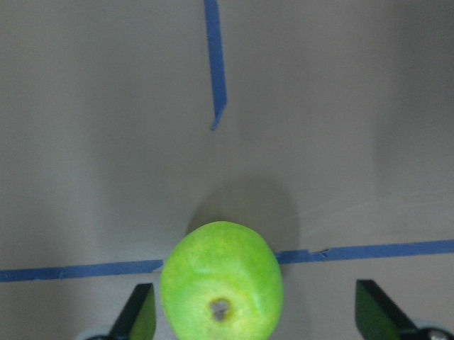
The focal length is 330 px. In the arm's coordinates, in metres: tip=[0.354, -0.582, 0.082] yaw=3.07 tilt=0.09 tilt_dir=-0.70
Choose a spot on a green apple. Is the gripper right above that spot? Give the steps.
Green apple: at (221, 283)
Where the gripper would land: (253, 272)
Error right in the picture ≈ -0.017 m
Error up in the picture ≈ -0.004 m
Picture right, in the arm's axes = (cos(yaw), sin(yaw)) = (cos(3.07), sin(3.07)) = (-0.997, 0.072)
Picture up, in the arm's axes = (-sin(yaw), cos(yaw)) = (-0.072, -0.997)
Move = error right × picture right + error up × picture up = -0.017 × (-0.997, 0.072) + (-0.004) × (-0.072, -0.997) = (0.017, 0.003) m
New position = tip + move = (0.354, -0.582) + (0.017, 0.003) = (0.371, -0.579) m
Distance to move = √(0.017² + 0.003²) = 0.017 m
Lined up (within 0.02 m)? 0.017 < 0.02, so yes
